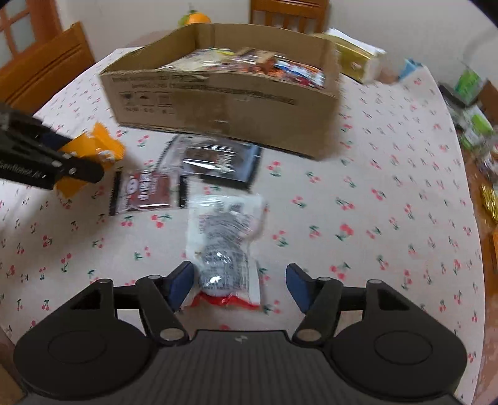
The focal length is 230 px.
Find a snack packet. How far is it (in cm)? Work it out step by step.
Location: (223, 224)
Edge pixels: (185, 249), (248, 251)
Size in the image = √((248 - 185)² + (251 - 249)²) = 63 px
Physical size ≈ 4.8 cm
Depth = focal length · physical size / size in the image = 230 · 4.8 / 63 = 17.5 cm
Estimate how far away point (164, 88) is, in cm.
19.0
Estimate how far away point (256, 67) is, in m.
0.25
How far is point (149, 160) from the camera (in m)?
0.22
